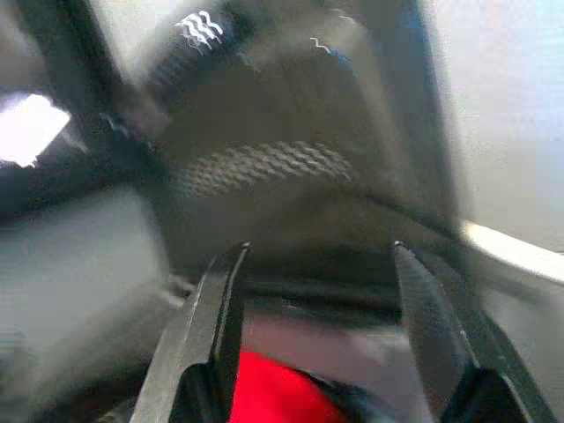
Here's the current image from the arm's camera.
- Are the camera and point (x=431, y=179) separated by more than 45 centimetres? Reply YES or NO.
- NO
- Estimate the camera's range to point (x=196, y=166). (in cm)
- 40.3 centimetres
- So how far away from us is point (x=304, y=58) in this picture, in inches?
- 10.2 inches
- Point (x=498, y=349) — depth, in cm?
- 6.9 centimetres
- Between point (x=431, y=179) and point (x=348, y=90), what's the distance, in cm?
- 8.2 centimetres
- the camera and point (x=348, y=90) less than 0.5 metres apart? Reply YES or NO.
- YES
